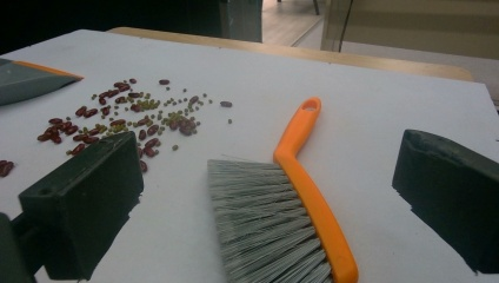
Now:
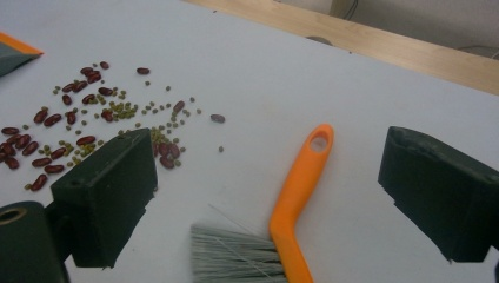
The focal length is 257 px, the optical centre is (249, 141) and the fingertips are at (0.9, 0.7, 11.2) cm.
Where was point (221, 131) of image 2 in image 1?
[230, 111]
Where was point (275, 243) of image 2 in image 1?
[280, 162]
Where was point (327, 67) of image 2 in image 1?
[312, 72]
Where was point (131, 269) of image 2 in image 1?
[155, 200]
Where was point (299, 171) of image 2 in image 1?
[296, 121]
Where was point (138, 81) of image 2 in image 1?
[160, 88]
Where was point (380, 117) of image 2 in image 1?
[359, 96]
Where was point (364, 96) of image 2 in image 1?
[344, 85]
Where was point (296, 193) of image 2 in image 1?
[294, 134]
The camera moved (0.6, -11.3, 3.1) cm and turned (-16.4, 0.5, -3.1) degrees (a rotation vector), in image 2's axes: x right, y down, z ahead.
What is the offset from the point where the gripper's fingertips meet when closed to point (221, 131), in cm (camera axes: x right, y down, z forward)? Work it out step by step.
Same point in image 1: (230, 111)
Lens distortion: small
With the camera's turn undone = (230, 111) rotated by (16.4, -0.5, 3.1) degrees = (230, 30)
Shift in y = 30 - 131 = -101 px
Pixels from centre = 30 - 141 = -111 px
Depth = (focal length × move down - pixels from centre × move ahead) / shift = (257 × (-11.3) - (-111) × 3.1) / (-101) = (-2904.1 - (-344.1)) / (-101) = -2560 / (-101) = 25.3 cm
Right of the camera = (x - centre x) × depth / focal length = (221 - 249) × 25.3 / 257 = -2.8 cm
Down from the camera = (y - centre y) × depth / focal length = (131 - 141) × 25.3 / 257 = -1.0 cm
From the fingertips = (right, down, depth) - fingertips = (-2.8, -1.0, 25.3) - (0.9, 0.7, 11.2) = (-3.7, -1.7, 14.1) cm
Would closing now pinch that exact spot? no
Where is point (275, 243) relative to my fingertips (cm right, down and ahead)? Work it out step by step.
Same point in image 1: (280, 162)
Lens distortion: small
With the camera's turn undone = (280, 162) rotated by (16.4, -0.5, 3.1) degrees = (279, 89)
Shift in y = 89 - 243 = -154 px
Pixels from centre = 89 - 141 = -52 px
Depth = (focal length × move down - pixels from centre × move ahead) / shift = (257 × (-11.3) - (-52) × 3.1) / (-154) = (-2904.1 - (-161.2)) / (-154) = -2742.9 / (-154) = 17.8 cm
Right of the camera = (x - centre x) × depth / focal length = (275 - 249) × 17.8 / 257 = 1.8 cm
Down from the camera = (y - centre y) × depth / focal length = (243 - 141) × 17.8 / 257 = 7.1 cm
From the fingertips = (right, down, depth) - fingertips = (1.8, 7.1, 17.8) - (0.9, 0.7, 11.2) = (0.9, 6.4, 6.6) cm
Would closing now pinch that exact spot? no
